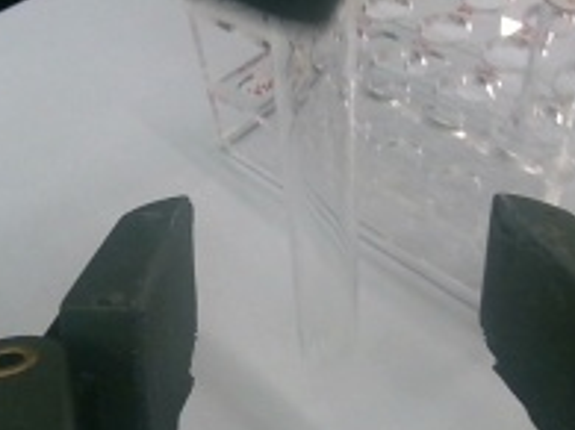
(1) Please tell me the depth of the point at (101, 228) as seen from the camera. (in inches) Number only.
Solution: 10.5
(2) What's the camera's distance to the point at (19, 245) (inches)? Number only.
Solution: 10.4
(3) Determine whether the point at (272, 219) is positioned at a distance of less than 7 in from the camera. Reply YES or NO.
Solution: NO.
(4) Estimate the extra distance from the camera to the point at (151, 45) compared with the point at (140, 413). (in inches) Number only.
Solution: 11.2
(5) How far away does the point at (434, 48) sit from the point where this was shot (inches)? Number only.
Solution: 8.1
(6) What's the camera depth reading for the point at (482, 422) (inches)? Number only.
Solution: 7.5
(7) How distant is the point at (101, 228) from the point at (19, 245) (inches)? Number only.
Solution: 1.4
